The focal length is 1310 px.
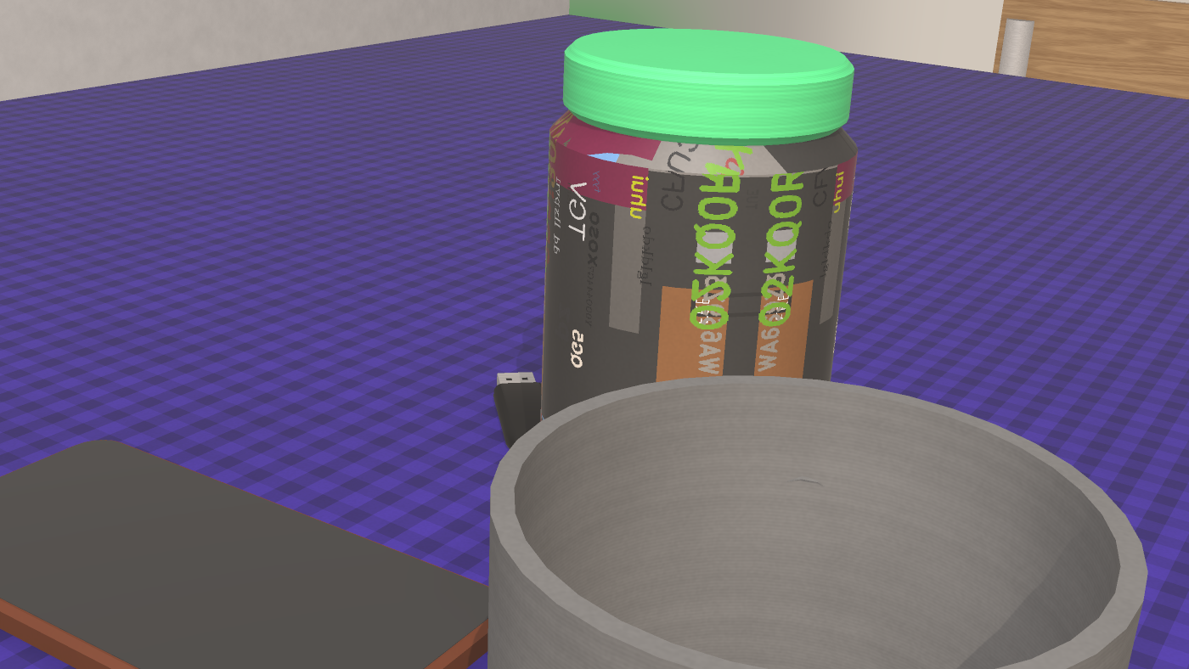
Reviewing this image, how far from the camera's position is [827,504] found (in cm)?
20.4

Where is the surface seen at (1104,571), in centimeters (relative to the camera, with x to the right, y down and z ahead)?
(6.3, 2.9, 16.2)

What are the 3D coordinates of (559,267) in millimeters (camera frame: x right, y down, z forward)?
(-8, -15, 298)

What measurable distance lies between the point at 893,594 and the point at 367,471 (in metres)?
0.210

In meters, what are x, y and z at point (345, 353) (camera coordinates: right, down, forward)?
(-0.088, 0.007, 0.463)

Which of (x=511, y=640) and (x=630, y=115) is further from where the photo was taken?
(x=630, y=115)

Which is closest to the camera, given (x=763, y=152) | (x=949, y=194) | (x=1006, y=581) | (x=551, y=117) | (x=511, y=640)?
(x=511, y=640)

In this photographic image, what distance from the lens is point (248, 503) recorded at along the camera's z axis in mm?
344

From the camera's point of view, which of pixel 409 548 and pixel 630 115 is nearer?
pixel 630 115

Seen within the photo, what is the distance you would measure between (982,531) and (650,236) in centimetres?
10.9

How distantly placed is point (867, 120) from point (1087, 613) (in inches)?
29.60

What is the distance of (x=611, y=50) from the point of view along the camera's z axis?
287 millimetres

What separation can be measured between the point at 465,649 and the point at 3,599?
0.107 meters

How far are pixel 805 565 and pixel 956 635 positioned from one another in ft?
0.083

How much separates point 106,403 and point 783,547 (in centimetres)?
27.9

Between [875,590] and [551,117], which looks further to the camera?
[551,117]

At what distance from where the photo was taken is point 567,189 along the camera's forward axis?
28.9 cm

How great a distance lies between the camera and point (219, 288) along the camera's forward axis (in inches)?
20.51

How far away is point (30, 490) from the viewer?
0.345 metres

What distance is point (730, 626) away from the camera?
214 millimetres

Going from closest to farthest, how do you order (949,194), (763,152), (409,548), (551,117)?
(763,152) → (409,548) → (949,194) → (551,117)

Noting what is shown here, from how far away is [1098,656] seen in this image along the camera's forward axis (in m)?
0.136

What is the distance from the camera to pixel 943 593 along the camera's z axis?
198mm
